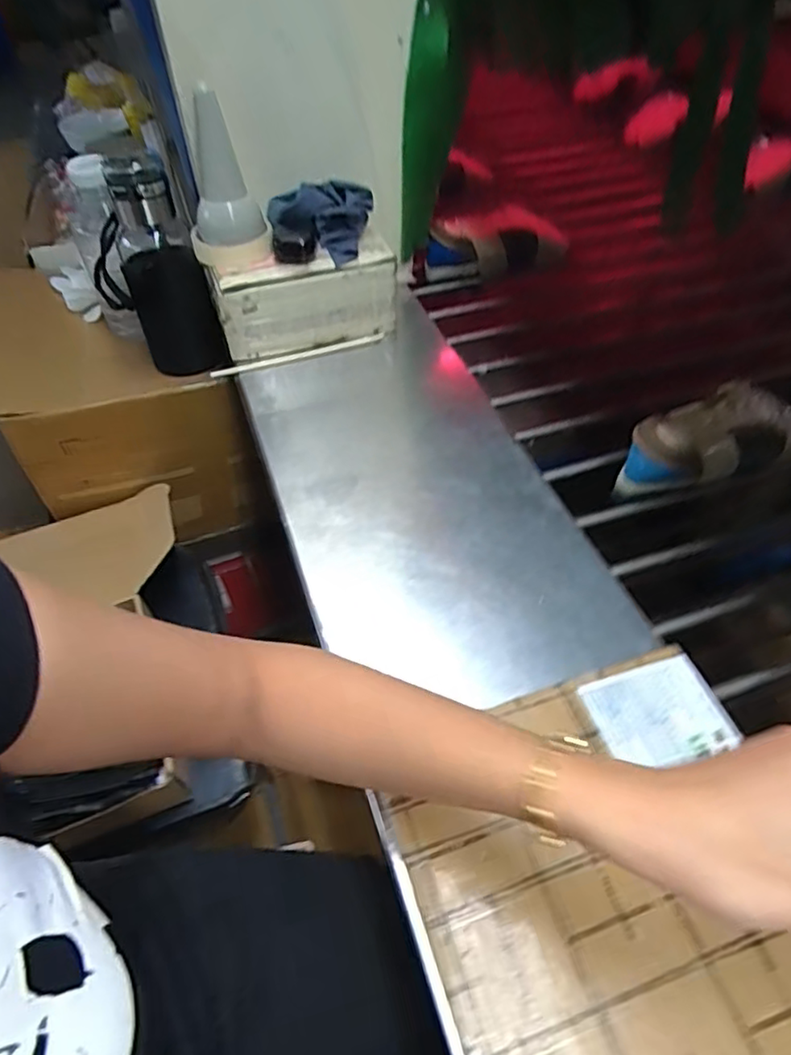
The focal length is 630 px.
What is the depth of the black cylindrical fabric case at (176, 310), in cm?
77.6
